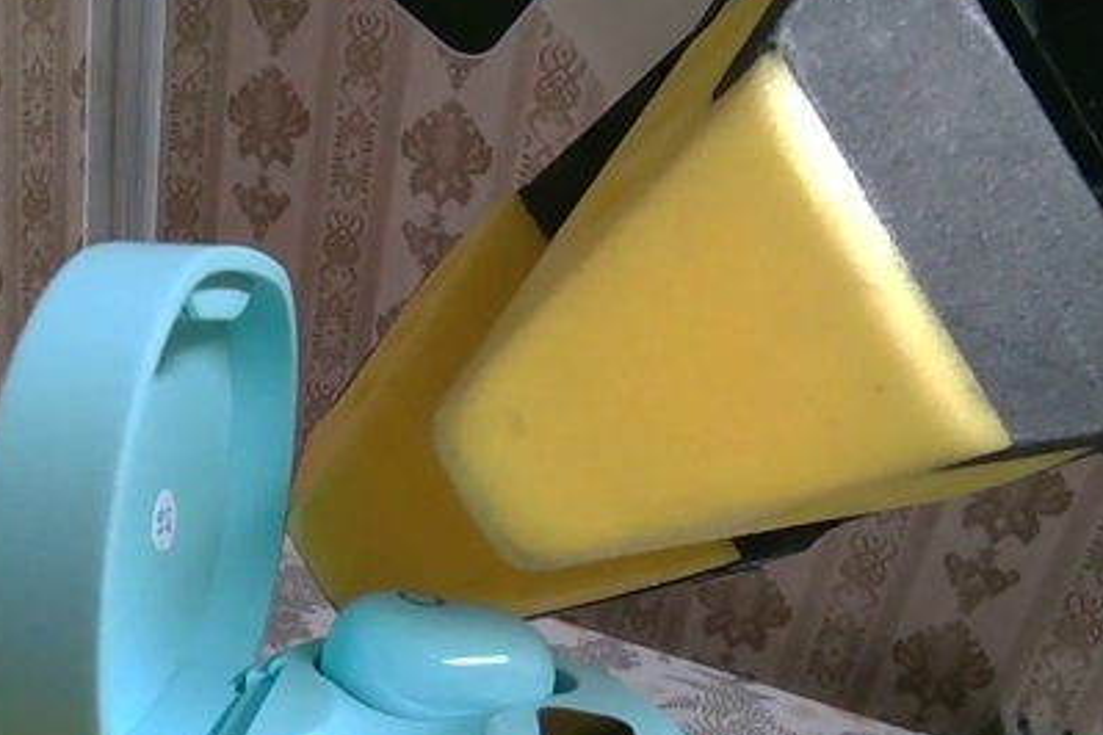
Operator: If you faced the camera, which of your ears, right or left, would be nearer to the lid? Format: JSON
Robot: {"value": "right"}
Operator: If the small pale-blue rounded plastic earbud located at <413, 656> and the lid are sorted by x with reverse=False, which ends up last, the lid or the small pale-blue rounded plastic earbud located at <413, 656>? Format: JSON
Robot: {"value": "the small pale-blue rounded plastic earbud"}
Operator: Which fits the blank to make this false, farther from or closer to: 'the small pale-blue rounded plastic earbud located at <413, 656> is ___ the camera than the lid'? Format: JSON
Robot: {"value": "closer to"}
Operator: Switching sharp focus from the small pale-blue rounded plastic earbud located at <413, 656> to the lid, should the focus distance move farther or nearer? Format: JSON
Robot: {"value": "nearer"}
